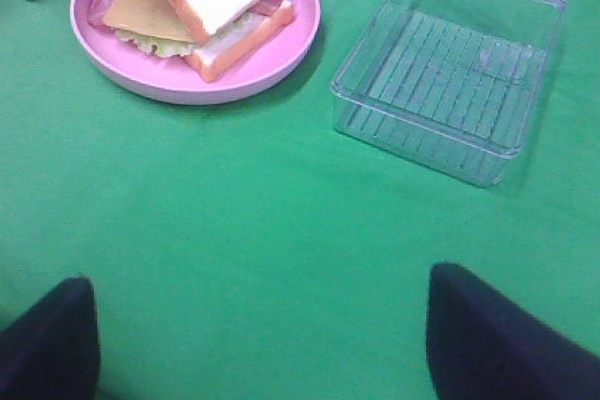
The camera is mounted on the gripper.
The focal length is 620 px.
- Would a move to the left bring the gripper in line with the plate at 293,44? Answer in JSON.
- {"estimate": false}
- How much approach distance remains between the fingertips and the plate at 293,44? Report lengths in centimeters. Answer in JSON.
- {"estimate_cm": 40.8}
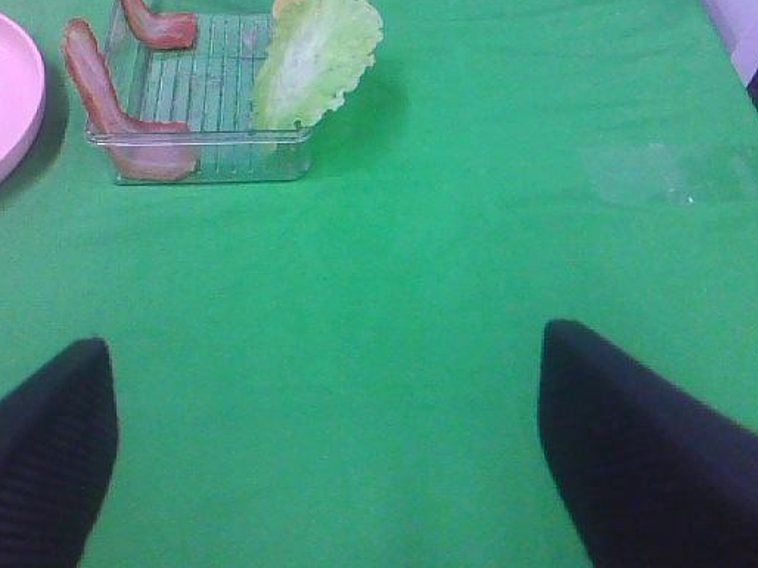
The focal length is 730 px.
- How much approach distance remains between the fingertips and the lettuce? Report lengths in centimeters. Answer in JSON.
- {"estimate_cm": 34.6}
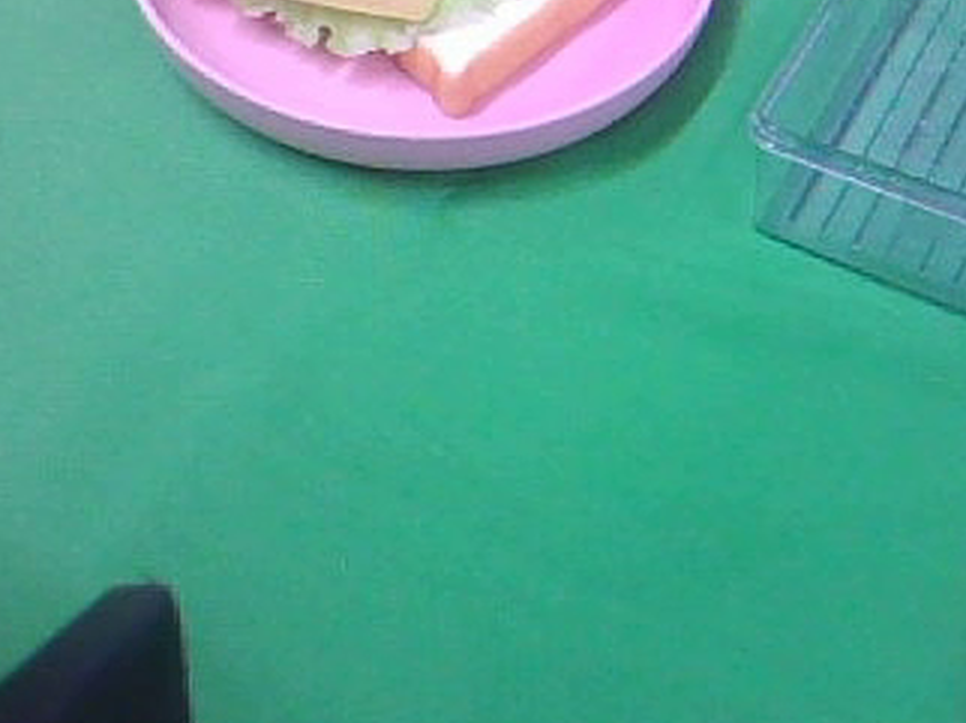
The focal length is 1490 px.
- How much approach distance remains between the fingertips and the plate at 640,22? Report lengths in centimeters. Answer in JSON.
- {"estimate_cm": 41.4}
